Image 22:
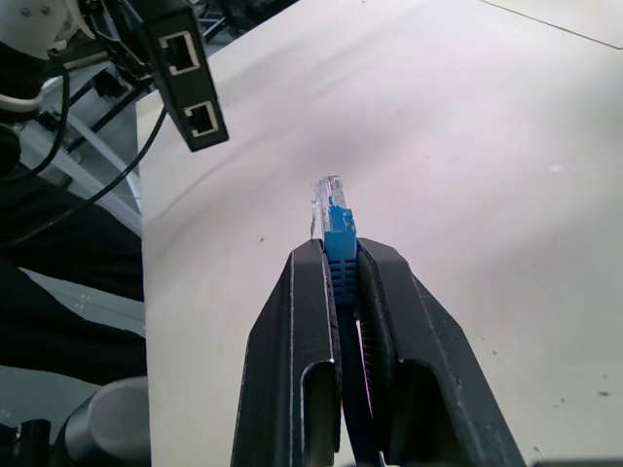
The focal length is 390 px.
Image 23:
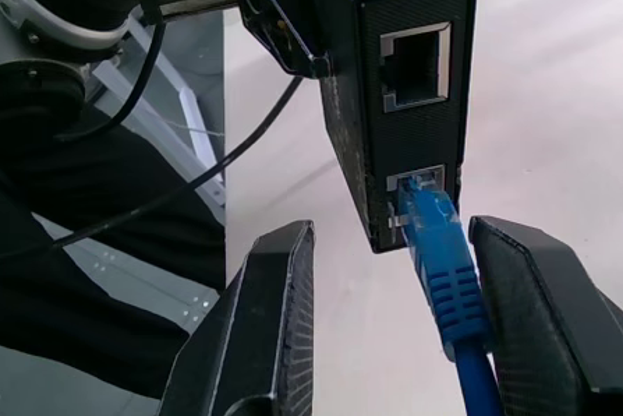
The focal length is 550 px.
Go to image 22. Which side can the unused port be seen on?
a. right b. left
b
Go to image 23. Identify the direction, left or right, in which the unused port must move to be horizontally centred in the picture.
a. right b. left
b
